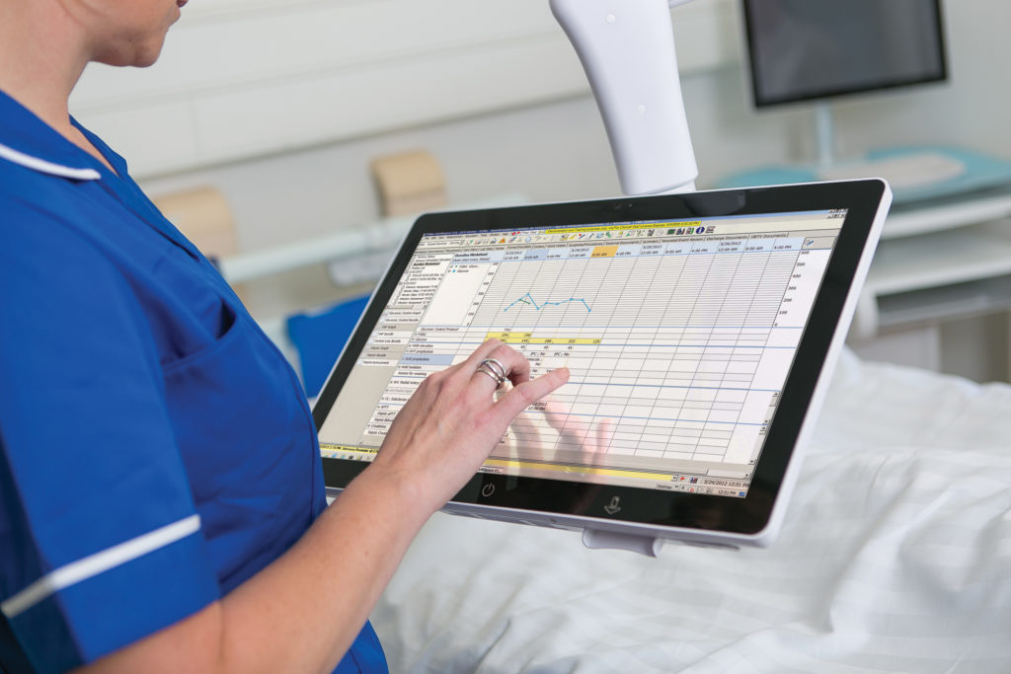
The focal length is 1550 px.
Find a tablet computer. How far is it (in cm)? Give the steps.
Location: (633, 349)
Edges: (318, 398), (851, 313)
Size in pixels = √((851 - 318)² + (398 - 313)²) = 540 px
Physical size ≈ 47.0 cm
Distance = focal length × physical size / size in pixels = 1550 × 47.0 / 540 = 134.9 cm
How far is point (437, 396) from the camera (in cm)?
124.2
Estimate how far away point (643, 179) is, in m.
1.570
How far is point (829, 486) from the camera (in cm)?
166.2
